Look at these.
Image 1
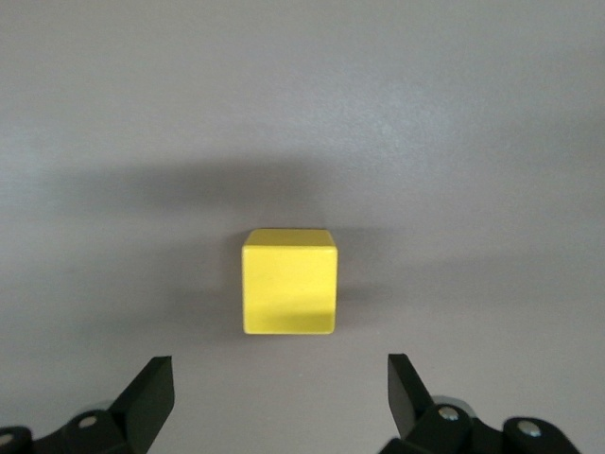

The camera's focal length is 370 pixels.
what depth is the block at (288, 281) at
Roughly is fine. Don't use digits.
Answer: twenty centimetres
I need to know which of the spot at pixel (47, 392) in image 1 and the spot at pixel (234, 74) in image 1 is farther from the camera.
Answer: the spot at pixel (47, 392) in image 1
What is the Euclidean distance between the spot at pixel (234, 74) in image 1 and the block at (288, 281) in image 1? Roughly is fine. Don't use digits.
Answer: twelve centimetres
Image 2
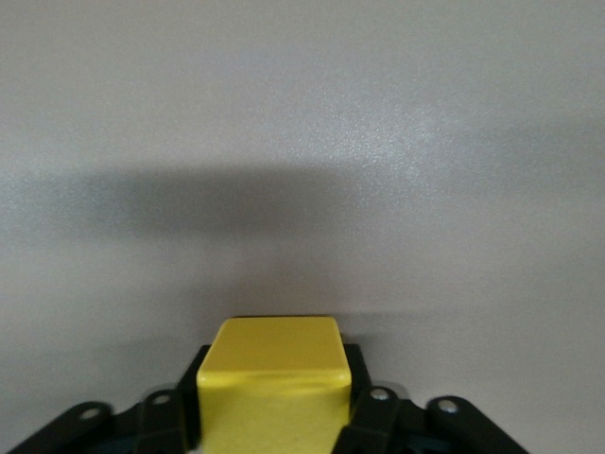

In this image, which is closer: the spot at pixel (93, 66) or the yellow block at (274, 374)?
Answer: the yellow block at (274, 374)
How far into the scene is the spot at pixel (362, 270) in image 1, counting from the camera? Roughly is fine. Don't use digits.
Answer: twenty-four centimetres
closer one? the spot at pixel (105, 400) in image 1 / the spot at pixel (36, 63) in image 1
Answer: the spot at pixel (36, 63) in image 1
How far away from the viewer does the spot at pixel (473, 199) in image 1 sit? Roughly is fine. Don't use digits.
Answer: twenty-three centimetres
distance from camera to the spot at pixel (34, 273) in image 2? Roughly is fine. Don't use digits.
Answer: fifteen centimetres
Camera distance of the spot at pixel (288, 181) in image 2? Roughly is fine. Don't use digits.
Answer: fifteen centimetres
